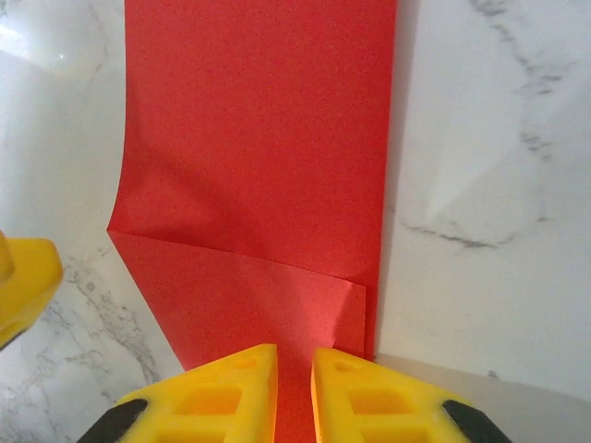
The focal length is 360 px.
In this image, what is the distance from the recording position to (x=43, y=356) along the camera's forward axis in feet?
0.565

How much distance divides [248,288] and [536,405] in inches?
2.81

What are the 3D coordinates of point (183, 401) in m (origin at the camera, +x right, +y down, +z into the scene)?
(-0.021, 0.032, 0.066)

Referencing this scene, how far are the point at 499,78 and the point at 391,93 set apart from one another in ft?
0.070

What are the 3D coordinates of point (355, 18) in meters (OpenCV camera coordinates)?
(0.014, -0.048, 0.084)

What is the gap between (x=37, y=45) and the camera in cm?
16.1

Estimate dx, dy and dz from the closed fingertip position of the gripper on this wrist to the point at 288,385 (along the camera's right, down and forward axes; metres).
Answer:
(-0.002, 0.008, 0.007)

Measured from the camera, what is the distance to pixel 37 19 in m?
0.160

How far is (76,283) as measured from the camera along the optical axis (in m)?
0.154

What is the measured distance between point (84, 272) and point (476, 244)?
0.147m

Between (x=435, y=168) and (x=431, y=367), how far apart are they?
1.73 inches

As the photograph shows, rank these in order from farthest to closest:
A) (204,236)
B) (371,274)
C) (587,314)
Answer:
(204,236), (371,274), (587,314)

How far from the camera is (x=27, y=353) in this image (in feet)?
0.594

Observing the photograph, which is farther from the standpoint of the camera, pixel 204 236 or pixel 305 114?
pixel 204 236

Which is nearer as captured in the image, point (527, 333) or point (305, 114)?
point (527, 333)

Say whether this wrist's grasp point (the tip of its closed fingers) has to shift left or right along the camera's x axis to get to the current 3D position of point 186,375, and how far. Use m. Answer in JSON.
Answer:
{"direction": "left", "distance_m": 0.022}

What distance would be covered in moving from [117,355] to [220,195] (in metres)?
0.083

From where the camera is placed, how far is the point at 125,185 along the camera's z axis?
0.133 m

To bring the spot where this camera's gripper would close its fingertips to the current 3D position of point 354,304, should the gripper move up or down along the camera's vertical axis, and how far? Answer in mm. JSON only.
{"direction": "up", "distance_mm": 17}

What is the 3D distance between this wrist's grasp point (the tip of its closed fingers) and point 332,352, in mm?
14

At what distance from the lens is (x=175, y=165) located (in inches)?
4.66

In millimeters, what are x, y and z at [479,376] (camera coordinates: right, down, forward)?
(38, 32, 75)

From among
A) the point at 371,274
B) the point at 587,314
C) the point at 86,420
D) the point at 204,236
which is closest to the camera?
the point at 587,314

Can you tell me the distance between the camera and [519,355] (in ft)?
0.234

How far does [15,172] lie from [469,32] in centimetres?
20.4

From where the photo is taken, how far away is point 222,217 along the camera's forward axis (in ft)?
0.356

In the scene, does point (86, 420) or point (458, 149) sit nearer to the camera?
point (458, 149)
